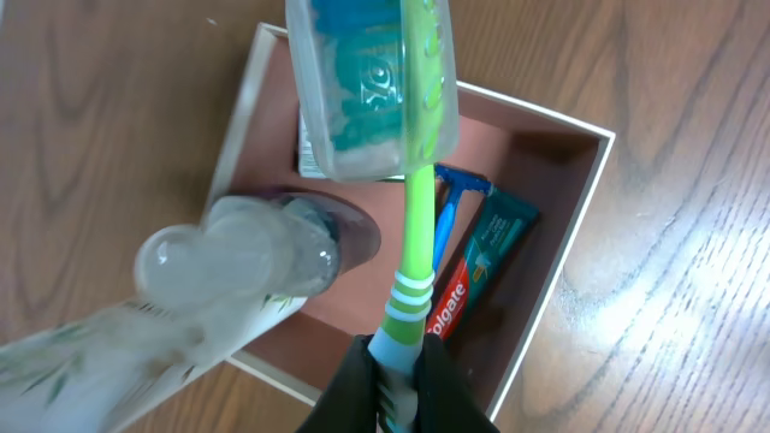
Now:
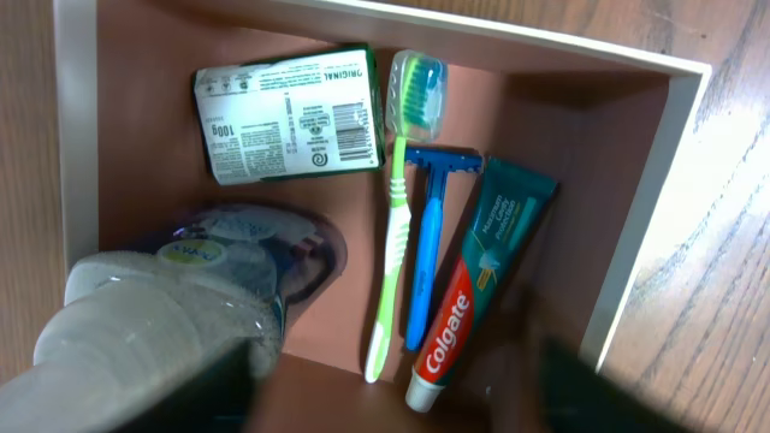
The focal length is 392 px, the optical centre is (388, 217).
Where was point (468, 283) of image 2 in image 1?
[466, 275]
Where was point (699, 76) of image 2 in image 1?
[608, 139]
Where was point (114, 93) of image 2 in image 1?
[262, 102]
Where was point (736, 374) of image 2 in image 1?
[663, 384]
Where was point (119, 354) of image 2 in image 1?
[255, 244]
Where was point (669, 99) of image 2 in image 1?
[596, 153]
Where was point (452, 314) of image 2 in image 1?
[451, 298]
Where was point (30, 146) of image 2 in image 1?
[166, 131]
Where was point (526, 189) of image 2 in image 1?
[515, 213]
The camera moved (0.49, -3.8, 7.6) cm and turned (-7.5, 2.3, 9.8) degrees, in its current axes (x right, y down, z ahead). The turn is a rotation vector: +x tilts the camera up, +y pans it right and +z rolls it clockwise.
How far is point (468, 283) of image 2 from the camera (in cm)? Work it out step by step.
Same point in image 1: (466, 275)
Lens distortion: small
Without the rotation = (466, 275) rotated by (7.5, -2.3, -9.8) degrees = (453, 211)
Parallax in y = 211 - 283 = -72 px
Pixels from centre = 211 - 217 = -6 px
Depth = (focal length × move down - pixels from centre × move ahead) / parallax = (392 × (-3.8) - (-6) × 7.6) / (-72) = (-1489.6 - (-45.6)) / (-72) = -1444 / (-72) = 20.1 cm
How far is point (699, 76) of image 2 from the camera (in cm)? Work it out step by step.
Same point in image 1: (608, 139)
Lens distortion: small
Without the rotation = (608, 139) rotated by (7.5, -2.3, -9.8) degrees = (575, 50)
Parallax in x = 575 - 699 = -124 px
Pixels from centre = 575 - 388 = 187 px
Depth = (focal length × move right - pixels from centre × move ahead) / parallax = (392 × 0.49 - 187 × 7.6) / (-124) = (192.08 - 1421.2) / (-124) = -1229.12 / (-124) = 9.9 cm
